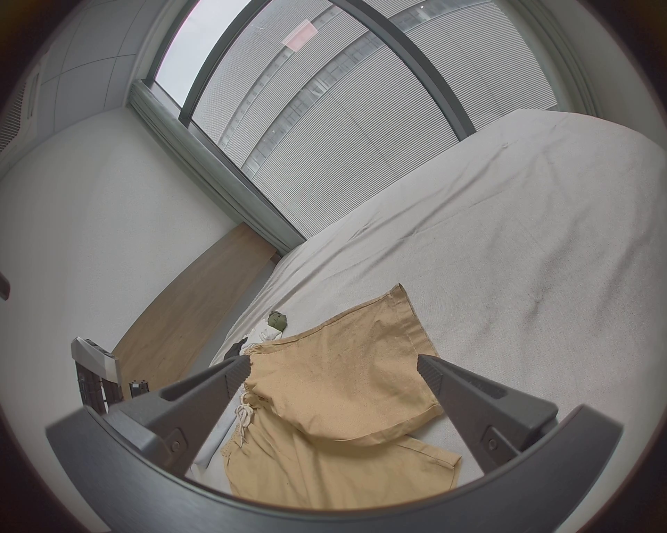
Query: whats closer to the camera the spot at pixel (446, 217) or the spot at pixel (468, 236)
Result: spot at pixel (468, 236)
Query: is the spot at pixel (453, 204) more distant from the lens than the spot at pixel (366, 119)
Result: no
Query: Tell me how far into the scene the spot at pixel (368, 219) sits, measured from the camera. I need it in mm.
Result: 761
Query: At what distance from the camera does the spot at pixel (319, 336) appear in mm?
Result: 407
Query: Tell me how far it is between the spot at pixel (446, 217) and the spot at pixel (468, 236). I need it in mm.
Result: 109
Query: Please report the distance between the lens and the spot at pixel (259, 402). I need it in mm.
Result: 331
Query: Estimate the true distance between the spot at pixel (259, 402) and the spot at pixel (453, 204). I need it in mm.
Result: 664
